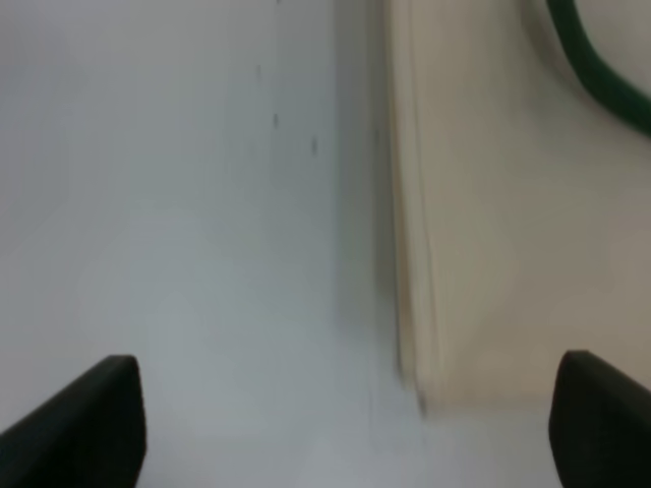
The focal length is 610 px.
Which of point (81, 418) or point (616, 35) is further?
point (616, 35)

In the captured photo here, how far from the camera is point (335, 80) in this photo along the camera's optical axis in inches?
12.37

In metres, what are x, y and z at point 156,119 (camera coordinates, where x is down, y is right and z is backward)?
(-0.065, -0.088, -0.314)

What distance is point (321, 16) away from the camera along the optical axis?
0.31 metres

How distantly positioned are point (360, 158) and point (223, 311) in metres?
0.11

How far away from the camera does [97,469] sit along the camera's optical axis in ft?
0.32

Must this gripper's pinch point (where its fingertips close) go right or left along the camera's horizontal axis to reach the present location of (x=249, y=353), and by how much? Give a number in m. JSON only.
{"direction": "left", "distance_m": 0.046}

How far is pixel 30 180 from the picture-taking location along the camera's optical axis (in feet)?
1.03

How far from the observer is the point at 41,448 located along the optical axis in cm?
8.7

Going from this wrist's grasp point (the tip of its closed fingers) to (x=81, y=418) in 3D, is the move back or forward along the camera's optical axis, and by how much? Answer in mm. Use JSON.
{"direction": "back", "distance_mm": 27}

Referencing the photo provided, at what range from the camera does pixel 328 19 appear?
0.31 meters

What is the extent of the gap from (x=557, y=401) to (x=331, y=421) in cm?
22.4

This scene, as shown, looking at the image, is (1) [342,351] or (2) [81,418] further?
(1) [342,351]

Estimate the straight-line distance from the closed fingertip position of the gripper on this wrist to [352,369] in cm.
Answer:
20.1

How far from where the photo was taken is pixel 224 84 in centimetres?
31.3

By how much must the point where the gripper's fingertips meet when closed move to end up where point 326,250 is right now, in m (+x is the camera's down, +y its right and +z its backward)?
(-0.029, -0.006, -0.194)

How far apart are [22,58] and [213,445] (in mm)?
218

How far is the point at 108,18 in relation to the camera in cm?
31.1

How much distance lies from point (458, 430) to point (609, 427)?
23.9cm

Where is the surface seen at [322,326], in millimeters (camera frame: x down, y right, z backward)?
(41, -4, -320)

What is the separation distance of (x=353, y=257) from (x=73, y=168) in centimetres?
14.9

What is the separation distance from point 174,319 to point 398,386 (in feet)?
0.40

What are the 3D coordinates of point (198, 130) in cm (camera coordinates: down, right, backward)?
(-6.0, -6.7, -31.4)

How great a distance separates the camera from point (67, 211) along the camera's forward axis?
315 mm
